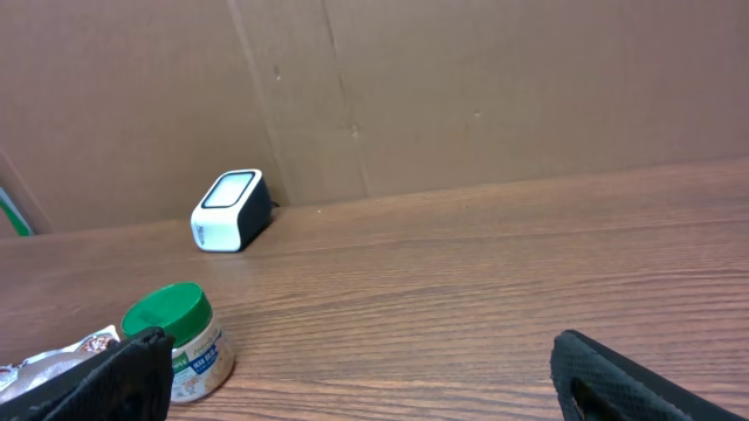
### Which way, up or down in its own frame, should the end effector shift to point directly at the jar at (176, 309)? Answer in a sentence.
To aim directly at the jar at (176, 309), the end effector must shift, in its own frame, down.

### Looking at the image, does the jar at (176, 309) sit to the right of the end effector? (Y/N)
N

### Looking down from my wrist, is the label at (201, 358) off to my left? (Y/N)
Y

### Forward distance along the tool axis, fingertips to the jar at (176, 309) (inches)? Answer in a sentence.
The forward offset of the jar at (176, 309) from the gripper's fingertips along the gripper's axis is 7.0 inches.

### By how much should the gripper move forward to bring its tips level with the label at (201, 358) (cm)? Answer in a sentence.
In the pointing direction, the distance still to close between the jaws and the label at (201, 358) is 16.4 centimeters.

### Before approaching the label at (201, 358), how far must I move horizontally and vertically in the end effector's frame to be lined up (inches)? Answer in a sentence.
To line the gripper up with the label at (201, 358) in its own frame, it should move 5.7 inches to the left and 6.9 inches down.

